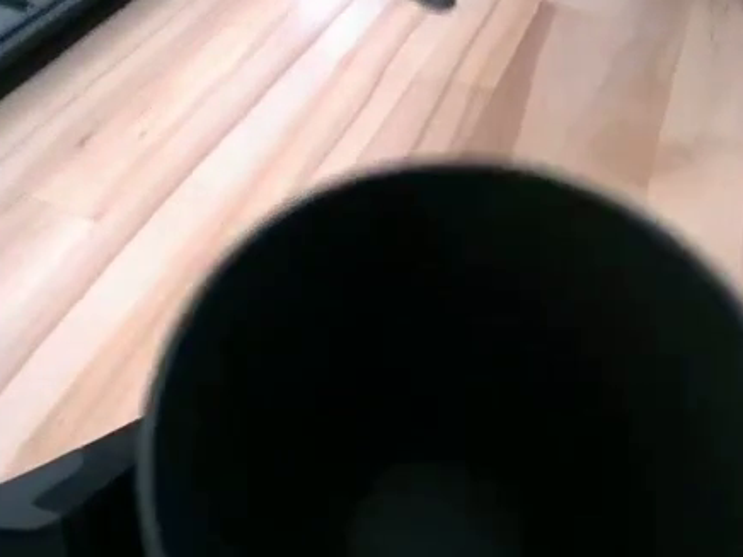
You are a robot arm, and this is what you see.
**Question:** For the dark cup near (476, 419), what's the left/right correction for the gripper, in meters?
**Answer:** right by 0.012 meters

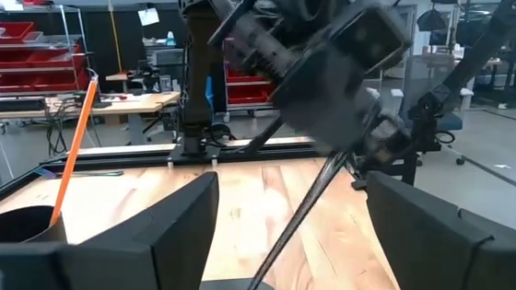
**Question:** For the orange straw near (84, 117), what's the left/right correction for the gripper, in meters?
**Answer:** left by 0.179 meters

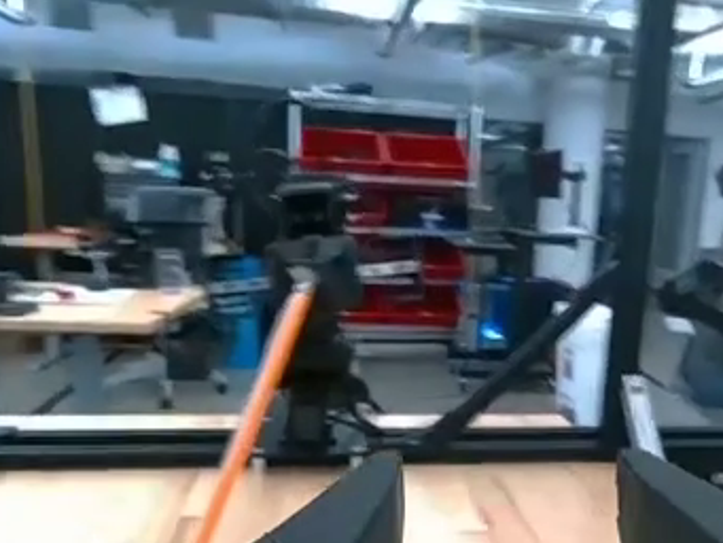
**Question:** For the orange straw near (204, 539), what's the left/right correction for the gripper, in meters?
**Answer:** left by 0.120 meters

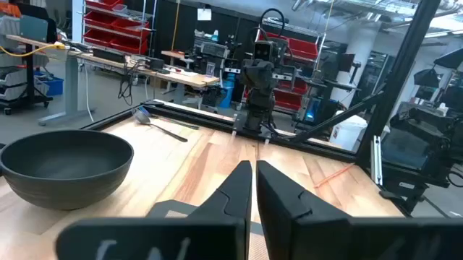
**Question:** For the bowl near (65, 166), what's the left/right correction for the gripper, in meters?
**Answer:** left by 0.276 meters

